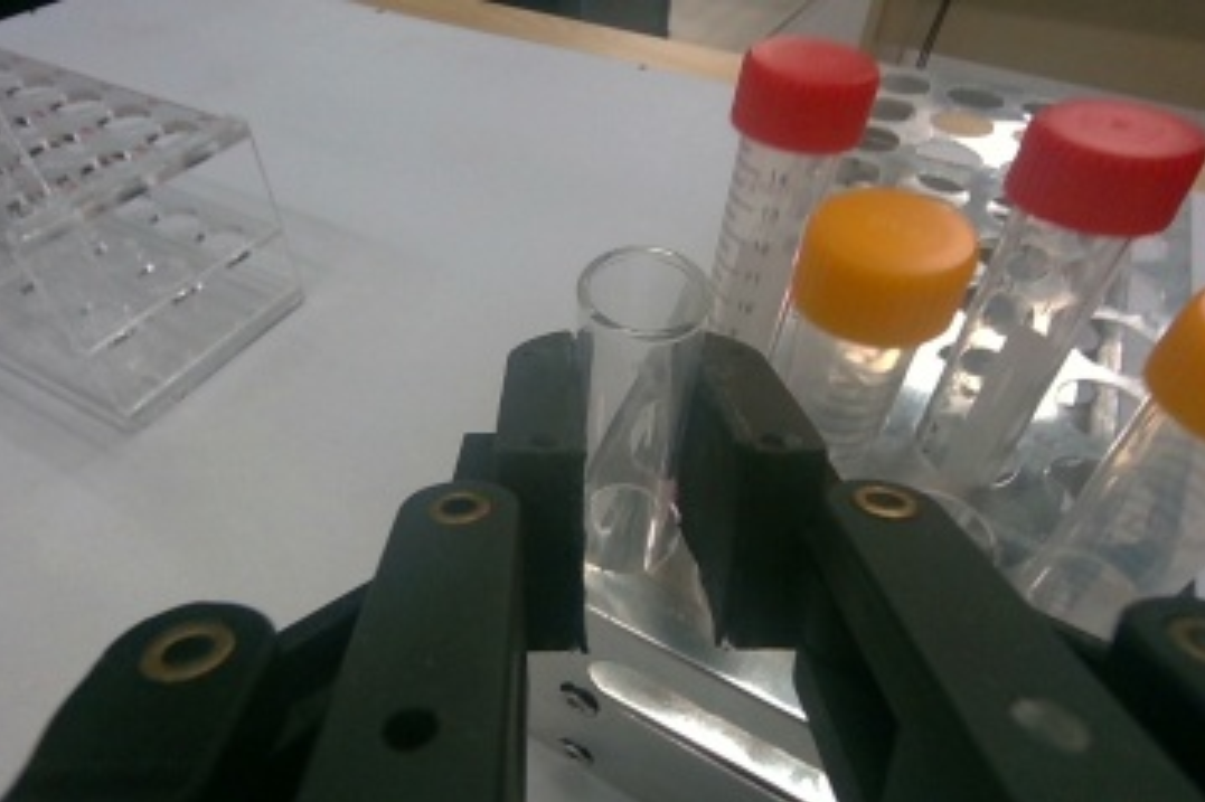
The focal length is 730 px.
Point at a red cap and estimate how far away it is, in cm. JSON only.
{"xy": [807, 88], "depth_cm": 10.6}
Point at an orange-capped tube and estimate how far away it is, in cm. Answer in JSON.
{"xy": [887, 263], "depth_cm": 8.5}
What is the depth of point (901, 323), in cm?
8.8
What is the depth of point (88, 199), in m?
0.20
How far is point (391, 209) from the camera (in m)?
0.33
